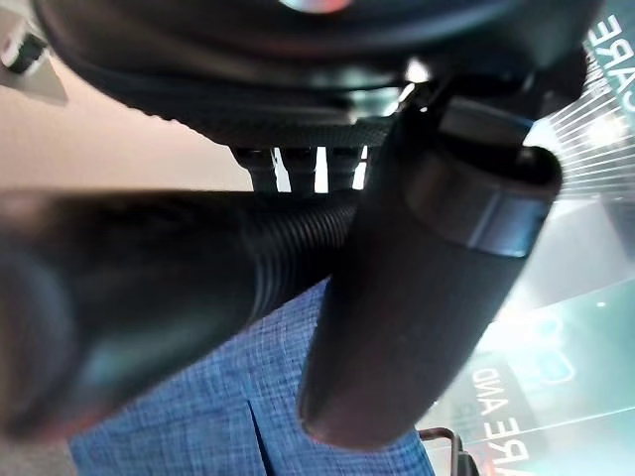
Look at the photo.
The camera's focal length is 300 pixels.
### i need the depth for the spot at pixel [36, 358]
Around 36 mm.

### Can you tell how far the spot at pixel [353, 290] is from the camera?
Maybe 55 mm.

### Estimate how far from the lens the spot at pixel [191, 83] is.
Maybe 48 mm.

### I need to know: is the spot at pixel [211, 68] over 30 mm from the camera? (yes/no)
yes

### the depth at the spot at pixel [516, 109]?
The spot at pixel [516, 109] sits about 44 mm away.

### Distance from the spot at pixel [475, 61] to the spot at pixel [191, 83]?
I get 43 mm.

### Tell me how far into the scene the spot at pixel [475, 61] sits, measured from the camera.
Around 43 mm.

